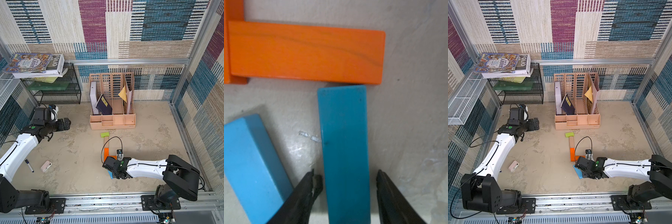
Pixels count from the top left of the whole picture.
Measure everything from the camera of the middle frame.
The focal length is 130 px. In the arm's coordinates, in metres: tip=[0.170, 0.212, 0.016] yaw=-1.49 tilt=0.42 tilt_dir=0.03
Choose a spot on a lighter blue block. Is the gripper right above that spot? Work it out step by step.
Lighter blue block: at (246, 164)
Going straight down, the gripper lands at: (347, 183)
Error right in the image ≈ -0.065 m
Error up in the image ≈ 0.018 m
Image right, in the arm's axes = (cos(yaw), sin(yaw)) = (cos(-1.49), sin(-1.49)) = (0.081, -0.997)
Image up, in the arm's axes = (-sin(yaw), cos(yaw)) = (0.997, 0.081)
Move = error right × image right + error up × image up = -0.065 × (0.081, -0.997) + 0.018 × (0.997, 0.081) = (0.013, 0.066) m
New position = tip + move = (0.170, 0.212) + (0.013, 0.066) = (0.183, 0.278) m
Length of the move = √(0.013² + 0.066²) = 0.067 m
Lined up (within 0.02 m)? 0.067 ≥ 0.02, so no
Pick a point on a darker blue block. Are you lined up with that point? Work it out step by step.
Darker blue block: at (344, 136)
Going straight down, the gripper lands at: (347, 183)
Error right in the image ≈ -0.002 m
Error up in the image ≈ 0.037 m
Image right, in the arm's axes = (cos(yaw), sin(yaw)) = (cos(-1.49), sin(-1.49)) = (0.081, -0.997)
Image up, in the arm's axes = (-sin(yaw), cos(yaw)) = (0.997, 0.081)
Move = error right × image right + error up × image up = -0.002 × (0.081, -0.997) + 0.037 × (0.997, 0.081) = (0.037, 0.005) m
New position = tip + move = (0.170, 0.212) + (0.037, 0.005) = (0.207, 0.217) m
Length of the move = √(0.037² + 0.005²) = 0.037 m
Lined up (within 0.02 m)? 0.037 ≥ 0.02, so no
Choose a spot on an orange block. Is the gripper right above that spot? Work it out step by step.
Orange block: at (304, 52)
Going straight down, the gripper lands at: (347, 183)
Error right in the image ≈ -0.025 m
Error up in the image ≈ 0.083 m
Image right, in the arm's axes = (cos(yaw), sin(yaw)) = (cos(-1.49), sin(-1.49)) = (0.081, -0.997)
Image up, in the arm's axes = (-sin(yaw), cos(yaw)) = (0.997, 0.081)
Move = error right × image right + error up × image up = -0.025 × (0.081, -0.997) + 0.083 × (0.997, 0.081) = (0.081, 0.032) m
New position = tip + move = (0.170, 0.212) + (0.081, 0.032) = (0.251, 0.244) m
Length of the move = √(0.081² + 0.032²) = 0.087 m
Lined up (within 0.02 m)? 0.087 ≥ 0.02, so no
